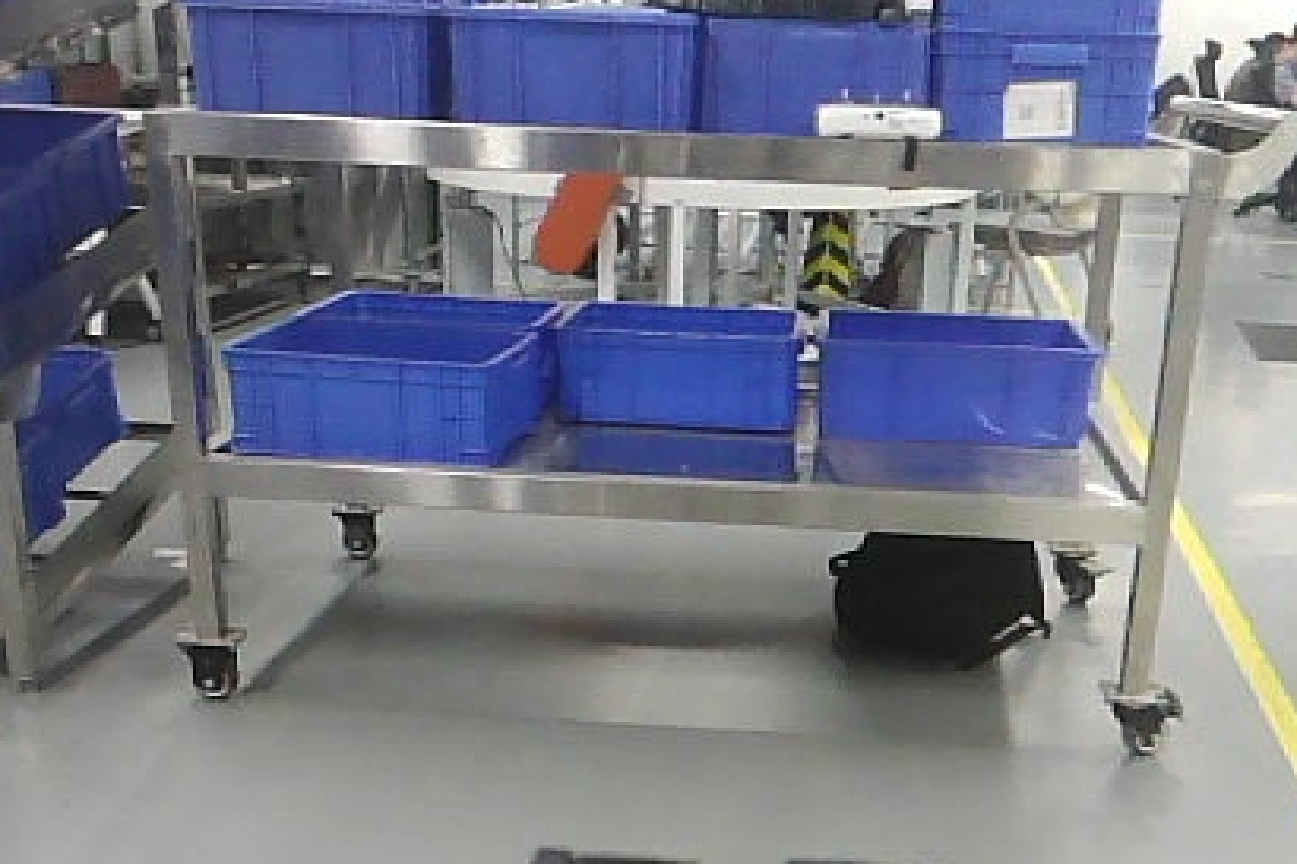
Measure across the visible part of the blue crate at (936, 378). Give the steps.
Real size ≈ 44.1 cm
Edges: (824, 373), (1093, 386)
Apparent size = √((1093 − 824)² + (386 − 373)²) = 269 px
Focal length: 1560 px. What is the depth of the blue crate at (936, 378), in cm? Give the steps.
Depth = focal length × real size ÷ apparent size = 1560 × 44.1 ÷ 269 = 255.7 cm
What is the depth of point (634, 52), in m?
2.200
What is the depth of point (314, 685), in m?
2.488
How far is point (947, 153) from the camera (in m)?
2.158
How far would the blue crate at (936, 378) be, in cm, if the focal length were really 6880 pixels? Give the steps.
Depth = focal length × real size ÷ apparent size = 6880 × 44.1 ÷ 269 = 1127.9 cm
